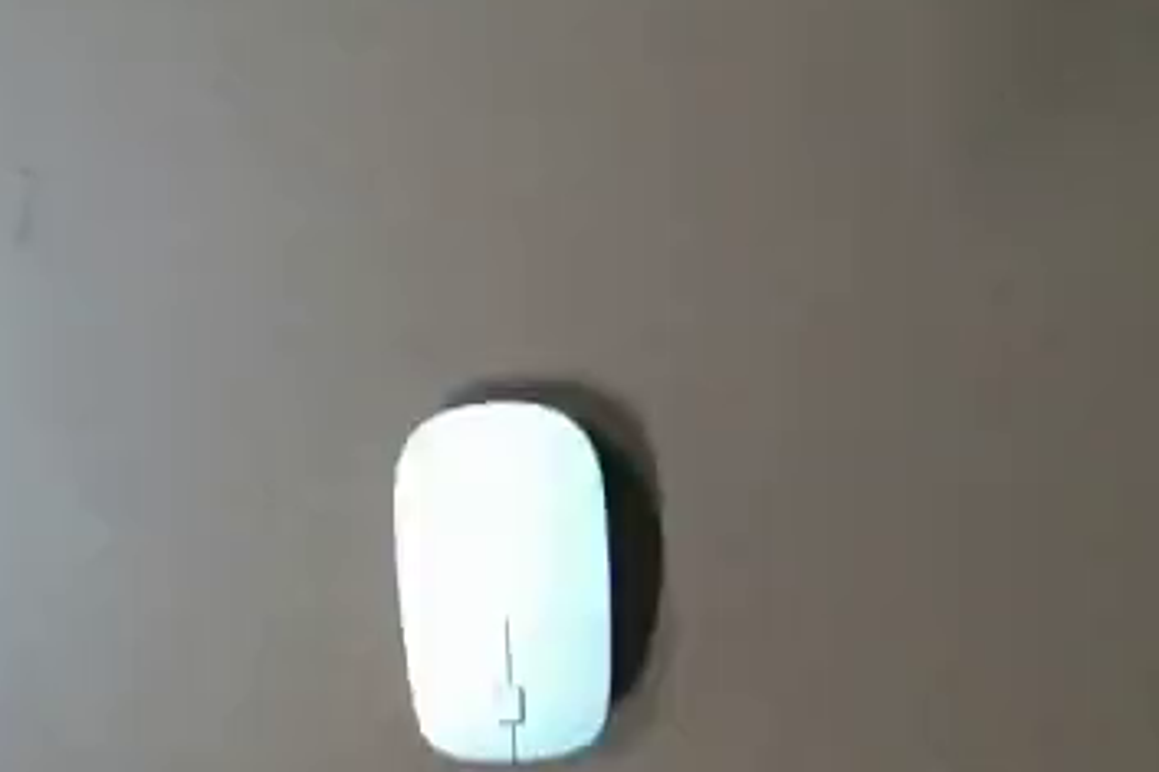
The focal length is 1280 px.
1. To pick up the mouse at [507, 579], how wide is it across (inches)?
2.4 inches
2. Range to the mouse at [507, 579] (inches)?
14.2 inches
